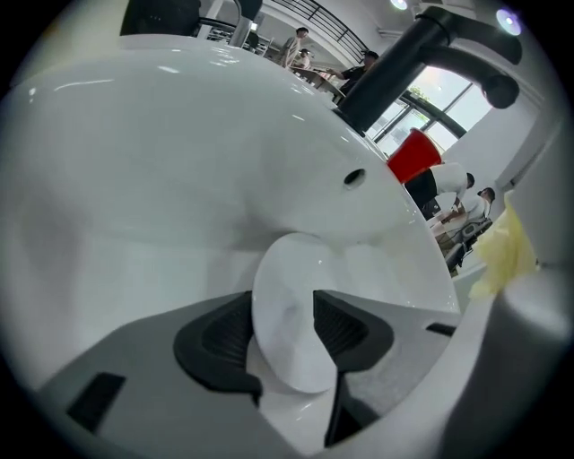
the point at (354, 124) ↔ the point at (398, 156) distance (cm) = 12.9
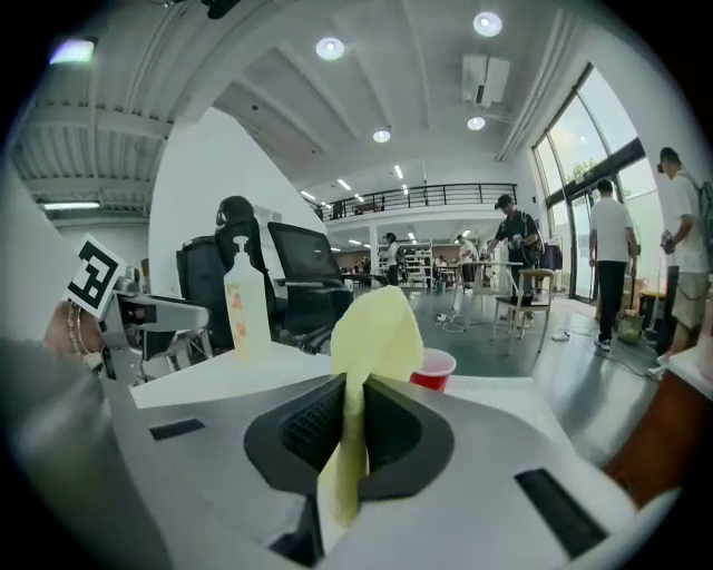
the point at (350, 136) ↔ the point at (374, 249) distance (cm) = 398.5
